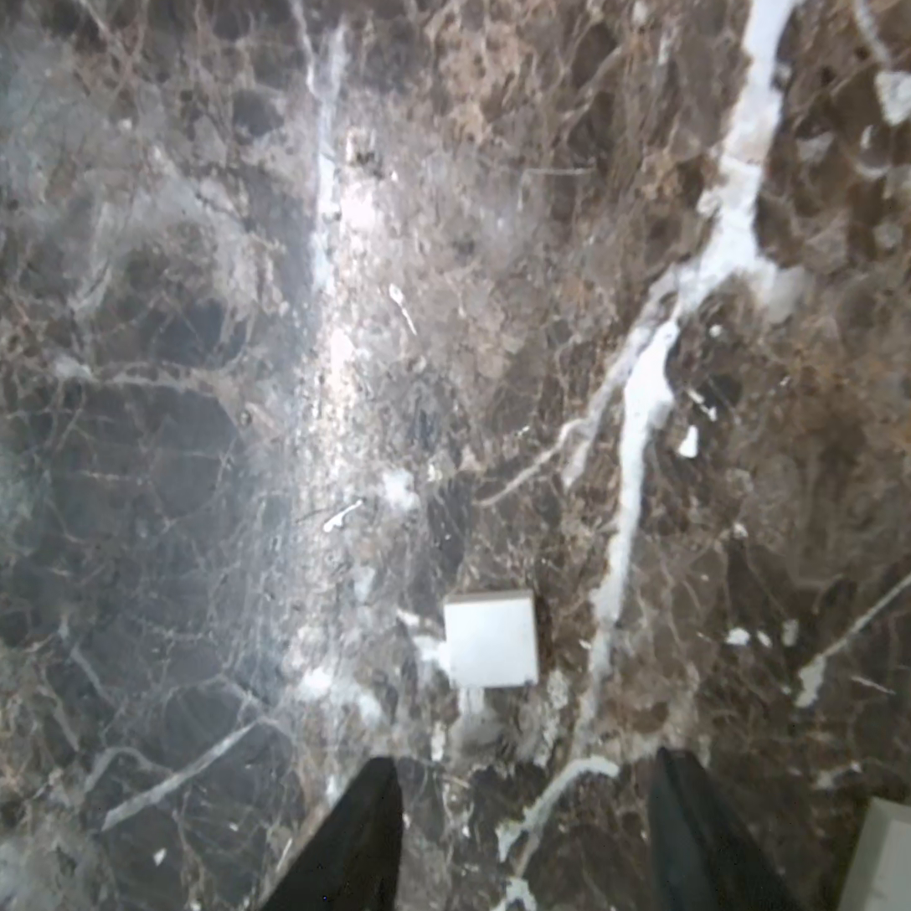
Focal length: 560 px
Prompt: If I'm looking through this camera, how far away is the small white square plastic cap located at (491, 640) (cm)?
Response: 11.1 centimeters

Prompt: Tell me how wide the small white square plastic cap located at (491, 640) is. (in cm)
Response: 1.7 centimeters

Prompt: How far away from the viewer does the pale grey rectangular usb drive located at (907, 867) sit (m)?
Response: 0.112 meters

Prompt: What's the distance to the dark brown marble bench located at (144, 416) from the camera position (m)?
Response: 0.119 meters

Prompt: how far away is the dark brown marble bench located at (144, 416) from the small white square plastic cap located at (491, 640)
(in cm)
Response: 8.5 centimeters

